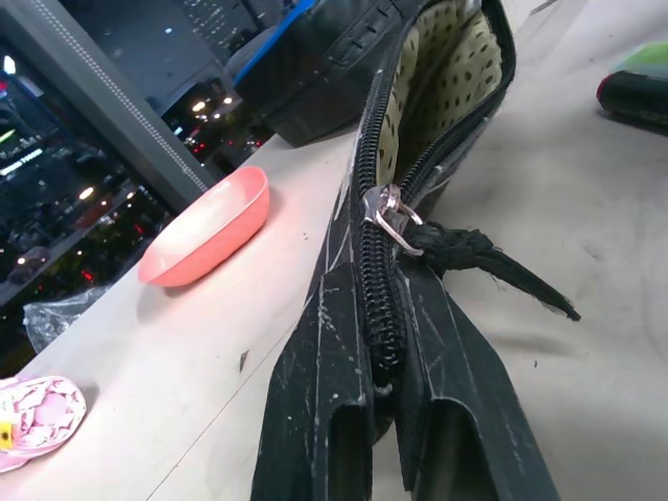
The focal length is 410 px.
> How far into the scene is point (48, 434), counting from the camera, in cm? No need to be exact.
I'd say 26 centimetres.
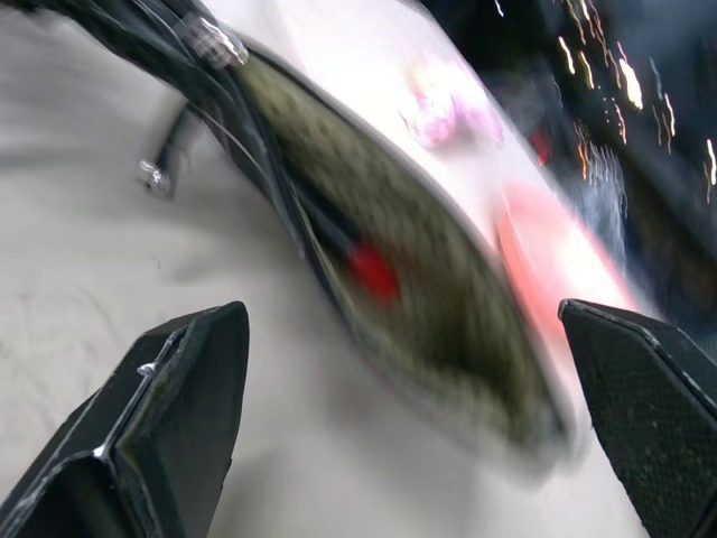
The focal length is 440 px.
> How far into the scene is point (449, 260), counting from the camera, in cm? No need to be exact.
I'd say 15 centimetres.
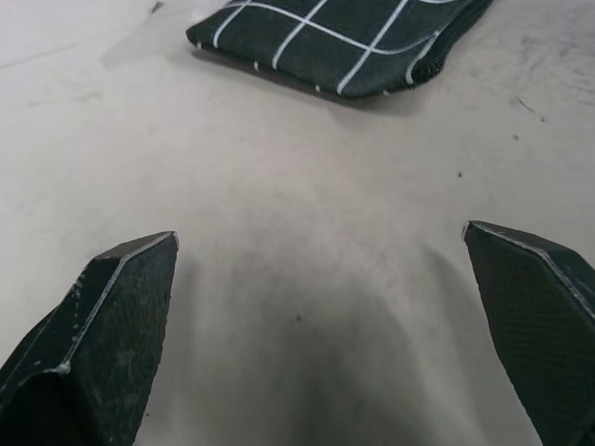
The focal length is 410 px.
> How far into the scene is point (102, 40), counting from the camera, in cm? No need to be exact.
I'd say 22 centimetres.
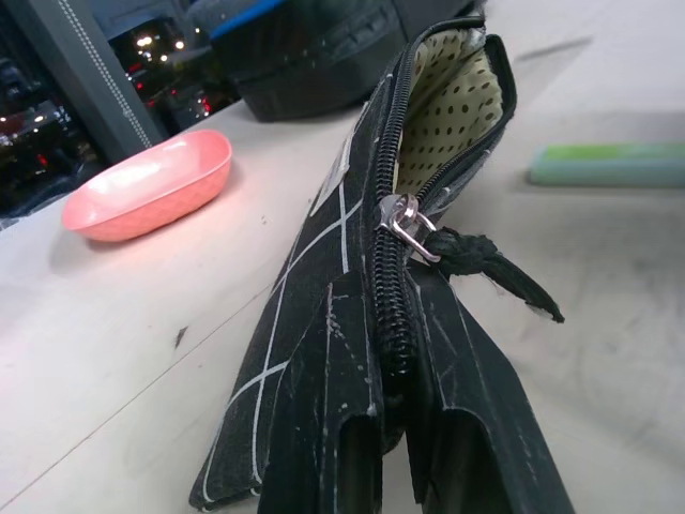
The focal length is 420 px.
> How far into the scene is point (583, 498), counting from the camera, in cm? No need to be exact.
I'd say 11 centimetres.
